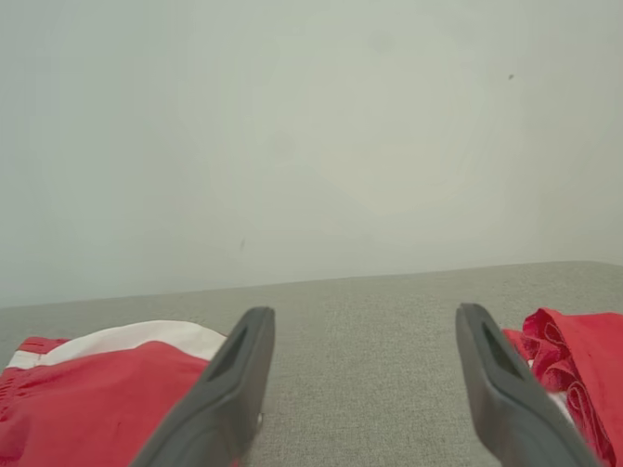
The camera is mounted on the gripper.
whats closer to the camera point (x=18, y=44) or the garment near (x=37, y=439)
Looking at point (x=18, y=44) and the garment near (x=37, y=439), the camera sits closer to the garment near (x=37, y=439).
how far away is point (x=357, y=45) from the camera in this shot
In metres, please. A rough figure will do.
Measured from the camera, point (x=357, y=45) is 0.60m away.
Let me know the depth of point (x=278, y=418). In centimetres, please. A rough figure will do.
In camera coordinates, point (x=278, y=418) has a depth of 29cm.
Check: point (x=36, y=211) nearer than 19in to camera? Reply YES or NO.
NO
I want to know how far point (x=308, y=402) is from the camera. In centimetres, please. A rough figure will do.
The distance from the camera to point (x=308, y=402) is 30cm.
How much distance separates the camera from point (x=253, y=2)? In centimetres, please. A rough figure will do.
Point (x=253, y=2) appears at a camera distance of 60cm.
